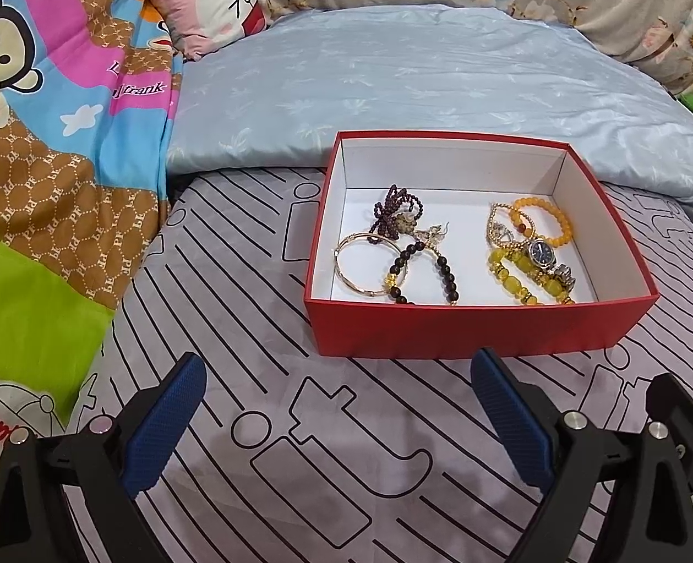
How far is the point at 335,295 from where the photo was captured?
0.821 ft

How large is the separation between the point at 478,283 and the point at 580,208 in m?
0.130

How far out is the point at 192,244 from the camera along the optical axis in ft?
0.964

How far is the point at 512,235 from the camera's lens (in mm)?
271

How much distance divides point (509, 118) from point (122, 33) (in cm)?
65.7

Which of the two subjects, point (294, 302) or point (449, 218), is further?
point (449, 218)

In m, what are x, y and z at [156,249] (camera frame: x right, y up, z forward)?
(-0.186, 0.029, 0.294)

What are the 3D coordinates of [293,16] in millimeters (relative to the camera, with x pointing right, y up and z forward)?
(-153, 781, 767)

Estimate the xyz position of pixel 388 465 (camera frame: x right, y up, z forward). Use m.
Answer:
(0.025, -0.108, 0.176)

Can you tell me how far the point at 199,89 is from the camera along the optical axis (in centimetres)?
46.1

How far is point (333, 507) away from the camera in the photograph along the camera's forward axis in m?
0.162

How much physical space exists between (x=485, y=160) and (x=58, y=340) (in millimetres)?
431

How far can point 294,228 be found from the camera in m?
0.296

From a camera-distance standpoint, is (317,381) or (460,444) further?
(317,381)

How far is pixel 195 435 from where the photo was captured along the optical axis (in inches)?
7.40

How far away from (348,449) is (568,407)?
14.6 cm

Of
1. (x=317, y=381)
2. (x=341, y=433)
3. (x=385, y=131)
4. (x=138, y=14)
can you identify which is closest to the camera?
(x=341, y=433)

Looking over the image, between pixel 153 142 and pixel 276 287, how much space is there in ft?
0.851

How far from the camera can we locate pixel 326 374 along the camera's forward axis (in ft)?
0.702

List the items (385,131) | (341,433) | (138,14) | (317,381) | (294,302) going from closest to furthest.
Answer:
(341,433) → (317,381) → (294,302) → (385,131) → (138,14)

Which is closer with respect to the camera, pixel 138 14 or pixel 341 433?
pixel 341 433

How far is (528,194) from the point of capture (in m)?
0.307

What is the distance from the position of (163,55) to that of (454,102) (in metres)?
0.517
